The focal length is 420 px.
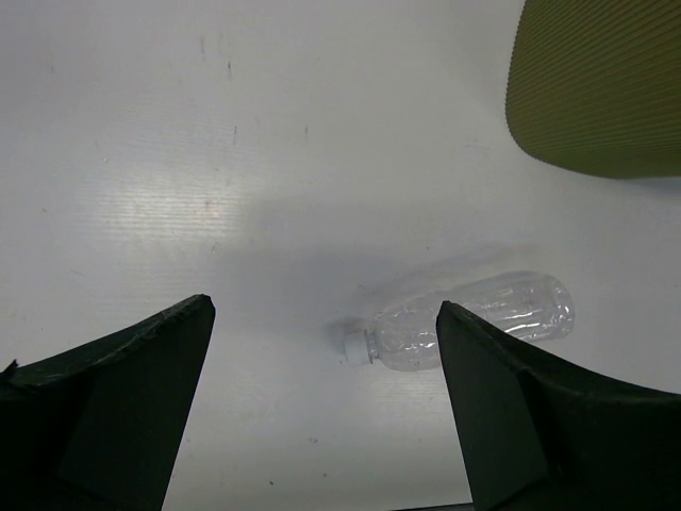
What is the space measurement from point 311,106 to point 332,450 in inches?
13.12

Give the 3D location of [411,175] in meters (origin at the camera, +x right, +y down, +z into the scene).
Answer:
(0.069, -0.082, 0.406)

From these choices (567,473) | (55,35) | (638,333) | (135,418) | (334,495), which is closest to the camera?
(567,473)

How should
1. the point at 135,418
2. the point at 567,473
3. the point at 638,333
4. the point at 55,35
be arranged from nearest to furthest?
the point at 567,473
the point at 135,418
the point at 55,35
the point at 638,333

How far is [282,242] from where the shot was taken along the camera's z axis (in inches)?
15.23

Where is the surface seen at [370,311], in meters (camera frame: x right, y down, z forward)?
(0.030, 0.051, 0.411)

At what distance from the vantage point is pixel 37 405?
0.211 feet

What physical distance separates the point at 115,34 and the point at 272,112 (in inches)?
5.56

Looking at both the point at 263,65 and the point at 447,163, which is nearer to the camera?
the point at 263,65

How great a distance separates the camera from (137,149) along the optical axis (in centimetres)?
35.5

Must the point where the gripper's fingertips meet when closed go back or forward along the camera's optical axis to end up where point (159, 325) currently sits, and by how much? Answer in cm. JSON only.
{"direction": "back", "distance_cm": 3.8}

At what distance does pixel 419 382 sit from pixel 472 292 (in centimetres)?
10.8

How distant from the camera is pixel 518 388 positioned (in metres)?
0.08

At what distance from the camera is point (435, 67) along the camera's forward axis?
0.40m

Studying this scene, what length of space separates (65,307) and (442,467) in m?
0.40

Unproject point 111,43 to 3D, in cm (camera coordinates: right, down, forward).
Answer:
(-19.1, -18.0, 34.4)

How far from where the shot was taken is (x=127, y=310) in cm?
36.5

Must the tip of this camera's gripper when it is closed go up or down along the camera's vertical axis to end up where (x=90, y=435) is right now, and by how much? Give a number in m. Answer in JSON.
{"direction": "down", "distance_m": 0.017}

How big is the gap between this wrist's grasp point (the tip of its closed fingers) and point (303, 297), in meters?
0.25

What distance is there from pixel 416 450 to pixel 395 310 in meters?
0.15

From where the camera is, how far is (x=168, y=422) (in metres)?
0.11

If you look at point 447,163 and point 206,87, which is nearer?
point 206,87

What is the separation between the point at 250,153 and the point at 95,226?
146mm

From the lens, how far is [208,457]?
39.2cm

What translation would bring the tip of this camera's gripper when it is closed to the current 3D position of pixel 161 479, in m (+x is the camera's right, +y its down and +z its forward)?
(-0.042, 0.042, -0.039)

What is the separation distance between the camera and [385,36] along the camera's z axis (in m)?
0.39

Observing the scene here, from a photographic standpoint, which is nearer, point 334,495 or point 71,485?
point 71,485
